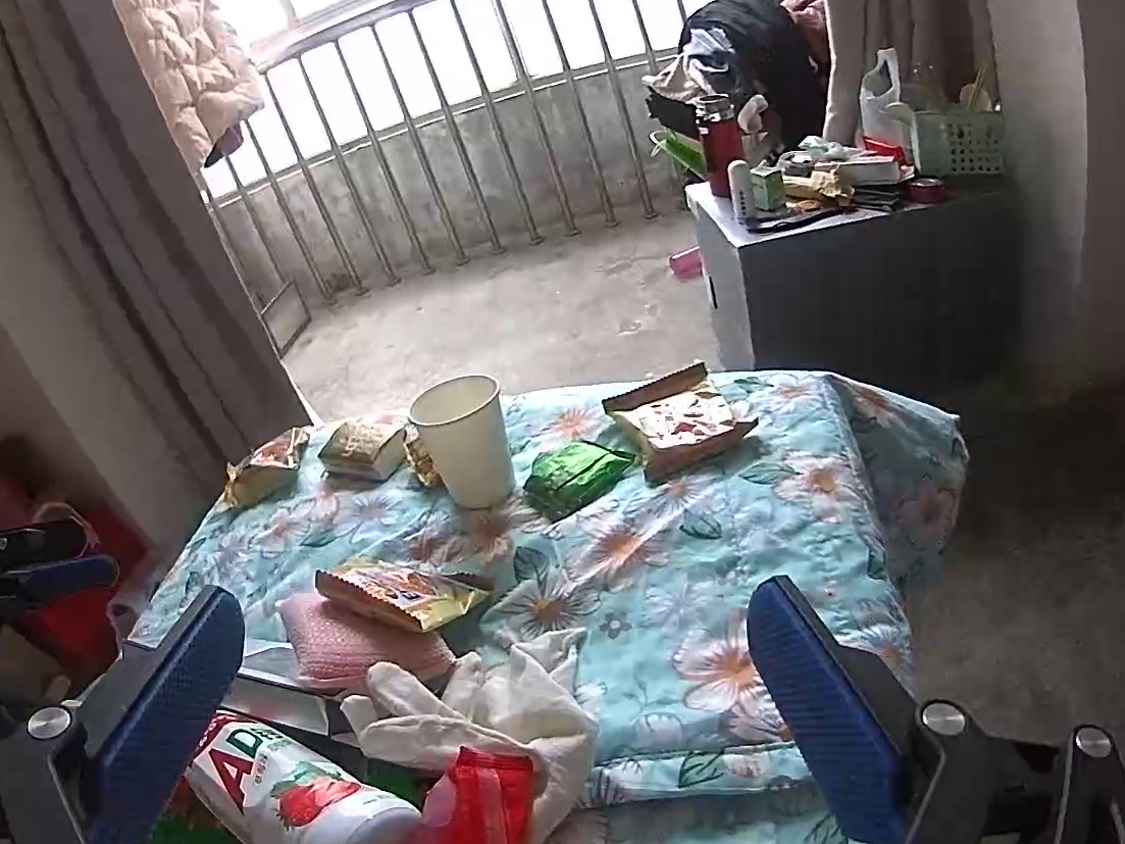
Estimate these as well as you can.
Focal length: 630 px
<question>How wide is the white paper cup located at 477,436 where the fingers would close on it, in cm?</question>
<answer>It's about 5.9 centimeters across.</answer>
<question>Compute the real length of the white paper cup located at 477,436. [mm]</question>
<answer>102 millimeters.</answer>
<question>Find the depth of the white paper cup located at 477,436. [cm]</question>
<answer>The depth is 45.3 centimeters.</answer>
